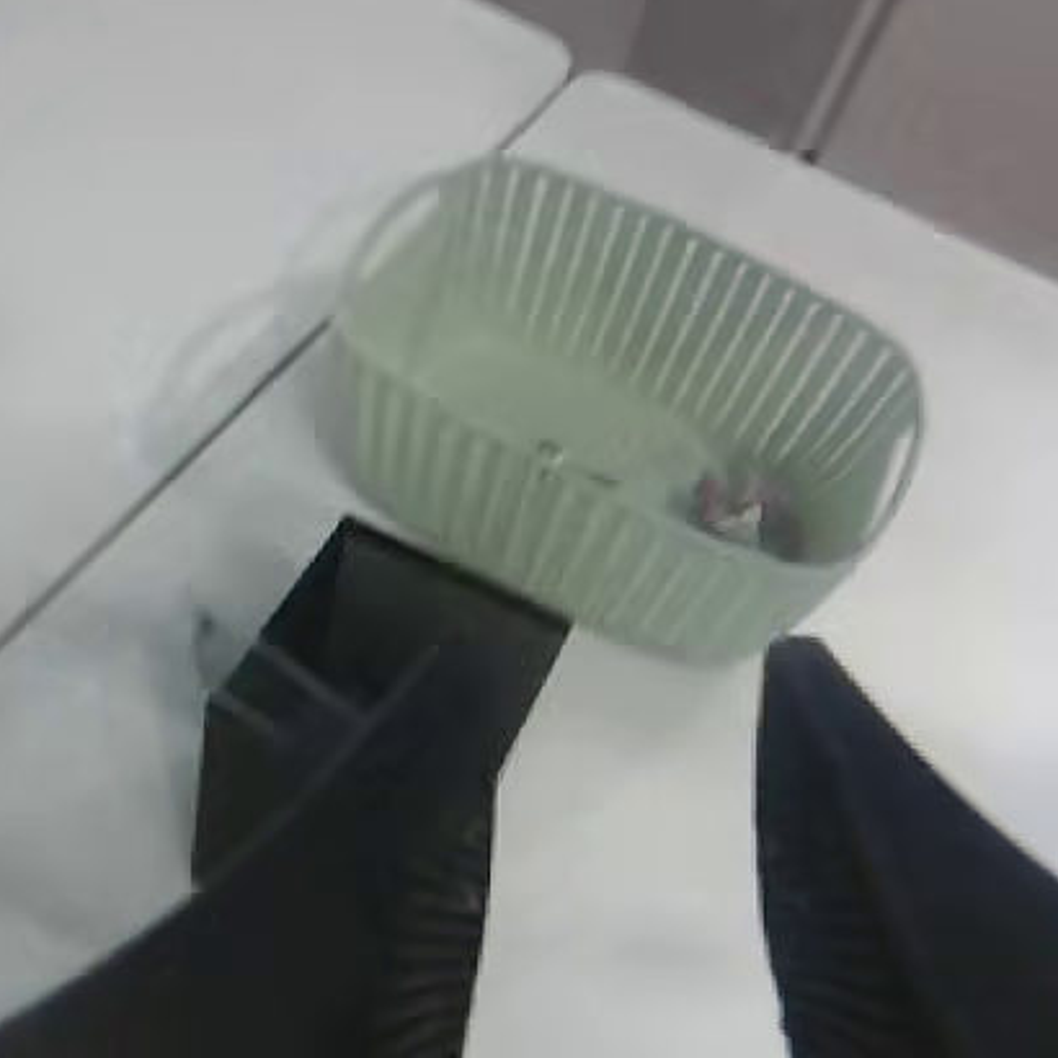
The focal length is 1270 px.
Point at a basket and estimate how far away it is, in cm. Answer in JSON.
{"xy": [556, 354], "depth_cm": 57.5}
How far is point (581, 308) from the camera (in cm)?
56.4
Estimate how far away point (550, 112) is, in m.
0.719
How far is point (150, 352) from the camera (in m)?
0.522
